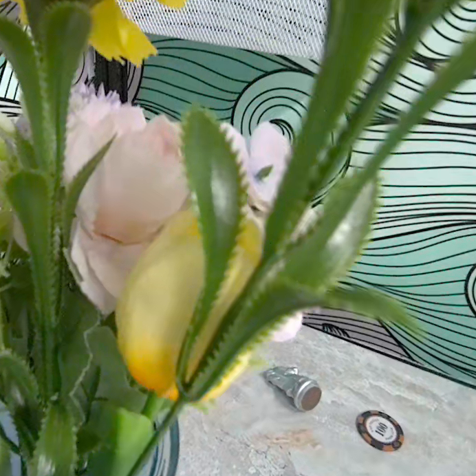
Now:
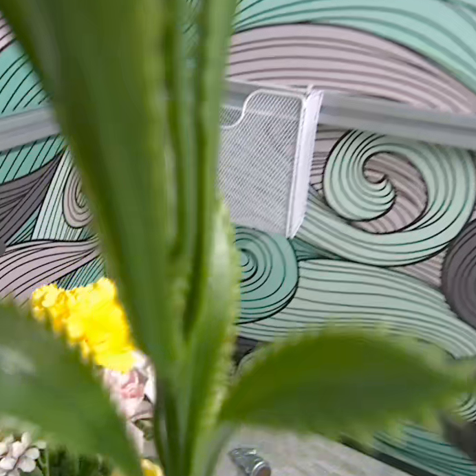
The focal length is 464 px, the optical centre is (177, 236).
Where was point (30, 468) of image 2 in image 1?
out of view
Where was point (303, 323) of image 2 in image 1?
hidden
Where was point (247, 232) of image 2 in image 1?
[284, 96]
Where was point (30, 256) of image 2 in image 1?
out of view
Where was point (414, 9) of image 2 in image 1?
out of view
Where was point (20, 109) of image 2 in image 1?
out of view
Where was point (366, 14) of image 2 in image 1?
out of view
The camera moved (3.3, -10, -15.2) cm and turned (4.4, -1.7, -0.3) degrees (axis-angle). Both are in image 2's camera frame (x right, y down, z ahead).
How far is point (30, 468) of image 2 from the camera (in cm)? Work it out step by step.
Match in image 1: out of view, so can't triangulate
Estimated depth ≈ 26.4 cm
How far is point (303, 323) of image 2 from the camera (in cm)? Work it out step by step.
Match in image 1: hidden, so can't triangulate
Estimated depth ≈ 68.3 cm
